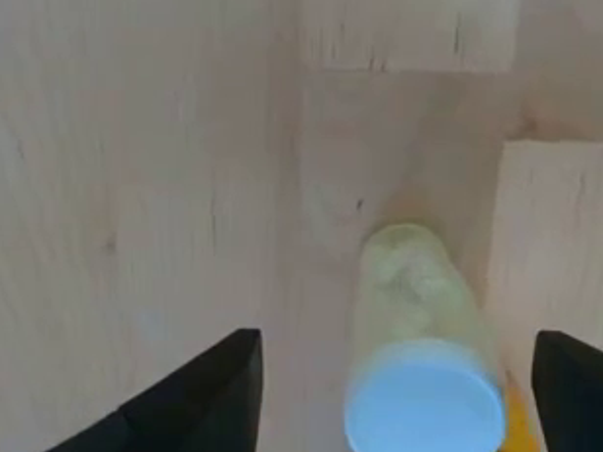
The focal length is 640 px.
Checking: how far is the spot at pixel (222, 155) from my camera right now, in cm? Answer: 15.0 cm
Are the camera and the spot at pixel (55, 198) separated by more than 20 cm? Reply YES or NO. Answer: NO
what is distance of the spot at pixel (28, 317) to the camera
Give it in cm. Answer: 17.2 cm
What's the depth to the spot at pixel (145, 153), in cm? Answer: 15.1 cm
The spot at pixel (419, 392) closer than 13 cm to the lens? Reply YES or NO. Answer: YES
